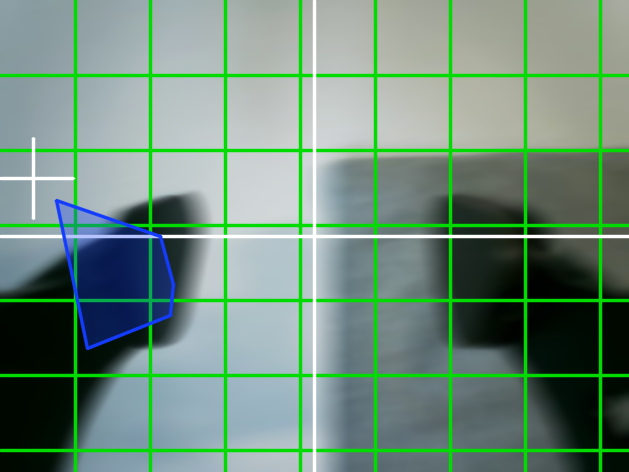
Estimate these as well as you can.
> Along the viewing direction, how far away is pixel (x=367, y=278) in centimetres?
I'd estimate 17.6 cm.
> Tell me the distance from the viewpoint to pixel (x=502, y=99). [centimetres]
Somewhere near 17.1 cm.
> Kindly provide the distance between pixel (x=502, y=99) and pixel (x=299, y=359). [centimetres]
Around 16.4 cm.
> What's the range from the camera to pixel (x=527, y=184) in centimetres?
Roughly 16.2 cm.
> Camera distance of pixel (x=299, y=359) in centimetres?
Roughly 18.0 cm.
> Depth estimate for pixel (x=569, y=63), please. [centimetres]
Close to 16.6 cm.
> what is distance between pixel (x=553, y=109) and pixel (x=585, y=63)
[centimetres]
It's about 2.7 cm.
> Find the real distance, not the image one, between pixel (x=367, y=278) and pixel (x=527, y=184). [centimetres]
roughly 8.7 cm
